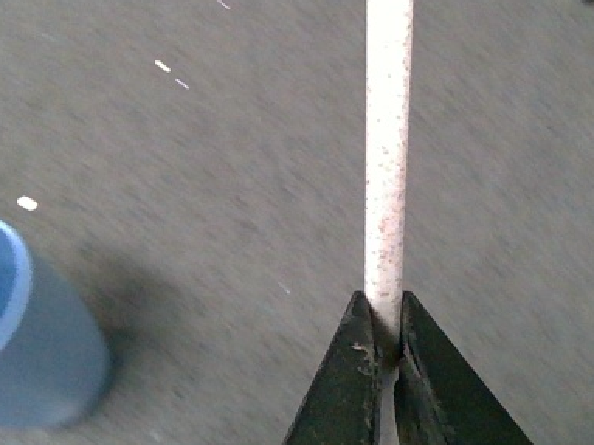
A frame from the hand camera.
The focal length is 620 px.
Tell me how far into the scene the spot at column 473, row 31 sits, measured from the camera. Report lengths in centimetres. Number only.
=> 40.3
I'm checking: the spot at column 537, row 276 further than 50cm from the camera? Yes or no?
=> no
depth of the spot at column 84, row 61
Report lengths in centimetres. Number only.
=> 45.6
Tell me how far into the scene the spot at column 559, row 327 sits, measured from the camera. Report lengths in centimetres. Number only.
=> 29.8
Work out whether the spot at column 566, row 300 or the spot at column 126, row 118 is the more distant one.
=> spot at column 126, row 118
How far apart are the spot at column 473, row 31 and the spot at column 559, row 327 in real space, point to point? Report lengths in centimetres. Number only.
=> 20.8
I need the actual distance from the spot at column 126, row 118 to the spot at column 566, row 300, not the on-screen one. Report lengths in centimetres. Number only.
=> 29.5
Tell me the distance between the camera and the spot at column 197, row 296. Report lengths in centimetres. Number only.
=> 34.3
